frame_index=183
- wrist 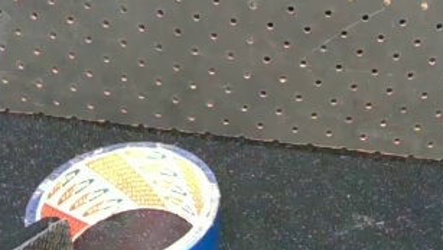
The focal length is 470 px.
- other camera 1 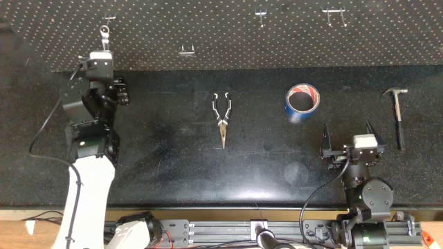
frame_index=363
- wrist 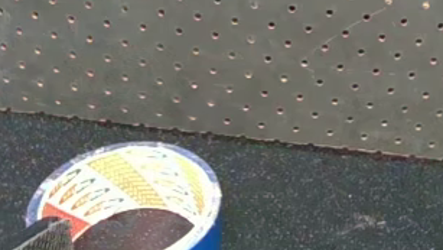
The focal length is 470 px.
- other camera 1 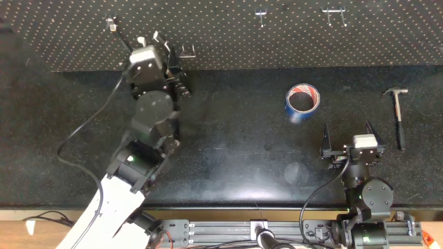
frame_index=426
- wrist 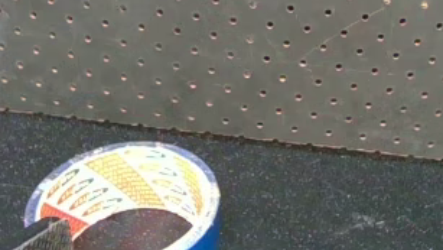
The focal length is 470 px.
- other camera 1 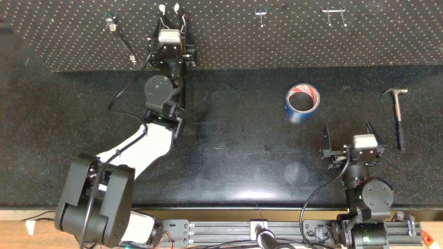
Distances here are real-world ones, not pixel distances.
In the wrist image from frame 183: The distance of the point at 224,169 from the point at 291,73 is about 3.3 inches.
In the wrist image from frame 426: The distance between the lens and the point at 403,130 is 13.4 inches.
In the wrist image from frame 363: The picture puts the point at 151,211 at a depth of 12.1 inches.
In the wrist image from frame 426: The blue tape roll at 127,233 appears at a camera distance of 11.6 inches.
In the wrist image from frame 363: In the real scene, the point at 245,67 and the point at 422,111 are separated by 5.2 inches, point to point.
